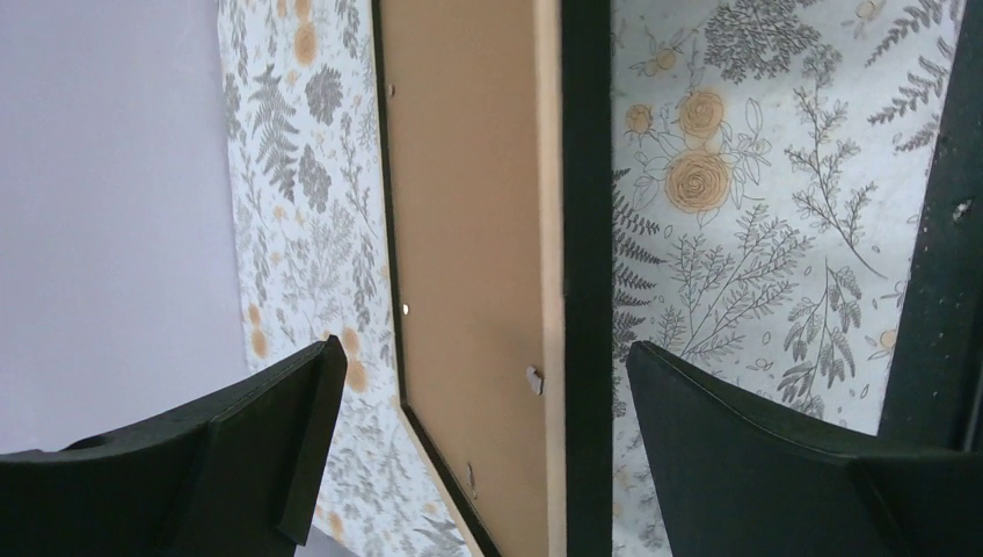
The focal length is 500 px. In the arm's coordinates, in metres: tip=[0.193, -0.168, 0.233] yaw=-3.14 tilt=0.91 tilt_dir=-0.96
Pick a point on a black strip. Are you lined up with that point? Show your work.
Black strip: pixel (595, 80)
Going straight down, the gripper lands at: (691, 267)
Error right in the picture ≈ 0.028 m (as if seen from straight overhead; perspective puts the point's pixel left of the landing spot)
Error up in the picture ≈ 0.074 m
Picture right, in the arm's axes = (cos(yaw), sin(yaw)) = (cos(-3.14), sin(-3.14)) = (-1.000, -0.002)
Picture up, in the arm's axes = (-sin(yaw), cos(yaw)) = (0.002, -1.000)
Move = error right × picture right + error up × picture up = 0.028 × (-1.000, -0.002) + 0.074 × (0.002, -1.000) = (-0.028, -0.074) m
Target = tip + move = (0.193, -0.168) + (-0.028, -0.074) = (0.165, -0.242) m
Length of the move = √((-0.028)² + (-0.074)²) = 0.079 m
Lined up (within 0.02 m)? 0.079 ≥ 0.02, so no
